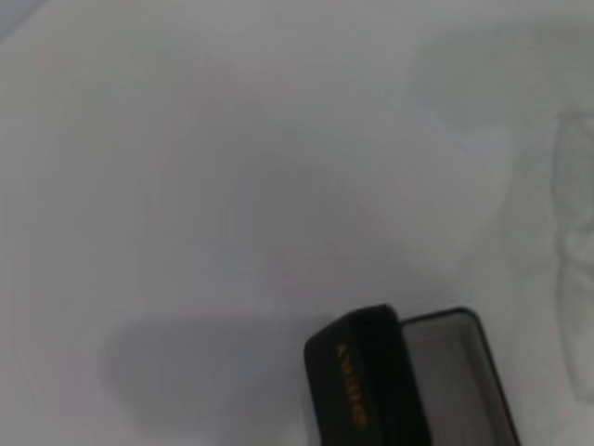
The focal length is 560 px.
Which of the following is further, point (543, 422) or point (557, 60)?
point (557, 60)

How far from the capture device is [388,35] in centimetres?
32.6

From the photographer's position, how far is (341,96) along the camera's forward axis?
12.54 inches

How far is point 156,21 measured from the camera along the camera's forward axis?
0.35 meters

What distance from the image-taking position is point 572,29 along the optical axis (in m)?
0.31

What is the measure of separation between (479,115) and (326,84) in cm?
8.5

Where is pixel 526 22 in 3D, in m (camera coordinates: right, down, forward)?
(0.130, -0.112, 0.315)

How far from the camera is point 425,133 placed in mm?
304

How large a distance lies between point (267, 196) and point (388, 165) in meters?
0.07

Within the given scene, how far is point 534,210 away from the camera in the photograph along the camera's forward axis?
0.28 metres

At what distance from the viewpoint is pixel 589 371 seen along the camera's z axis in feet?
0.84

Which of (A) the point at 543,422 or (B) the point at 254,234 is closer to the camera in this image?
(A) the point at 543,422

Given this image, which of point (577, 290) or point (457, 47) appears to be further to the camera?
point (457, 47)

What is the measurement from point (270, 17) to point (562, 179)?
0.620 feet

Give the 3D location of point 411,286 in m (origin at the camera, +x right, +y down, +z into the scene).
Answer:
(0.059, 0.030, 0.279)

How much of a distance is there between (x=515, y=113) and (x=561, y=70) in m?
0.04

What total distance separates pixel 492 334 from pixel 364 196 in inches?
3.62

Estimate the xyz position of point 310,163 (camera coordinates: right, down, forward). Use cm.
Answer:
(1.1, -3.4, 30.8)

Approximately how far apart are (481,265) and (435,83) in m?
0.10

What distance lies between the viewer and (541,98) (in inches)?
11.79

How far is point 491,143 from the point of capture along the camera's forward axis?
297 millimetres
